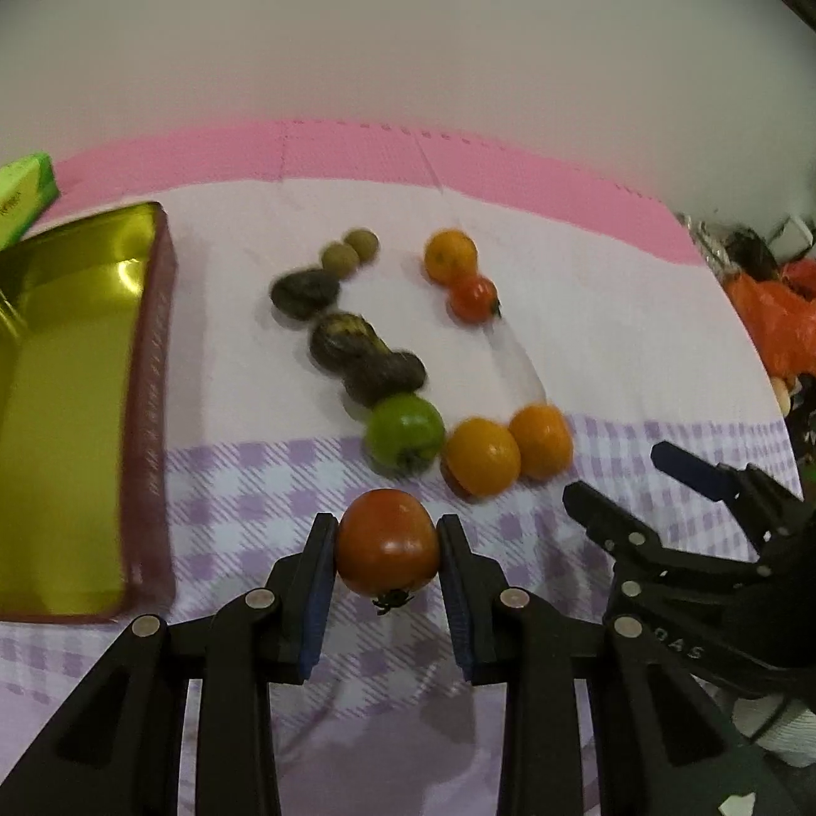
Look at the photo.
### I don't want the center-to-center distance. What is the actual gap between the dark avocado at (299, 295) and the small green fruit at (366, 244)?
~43 mm

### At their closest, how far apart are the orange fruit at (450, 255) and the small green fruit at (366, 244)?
~31 mm

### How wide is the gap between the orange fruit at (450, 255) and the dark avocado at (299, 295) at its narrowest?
~71 mm

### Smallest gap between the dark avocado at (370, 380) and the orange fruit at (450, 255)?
~91 mm

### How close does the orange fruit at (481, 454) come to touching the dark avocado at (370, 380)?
~26 mm

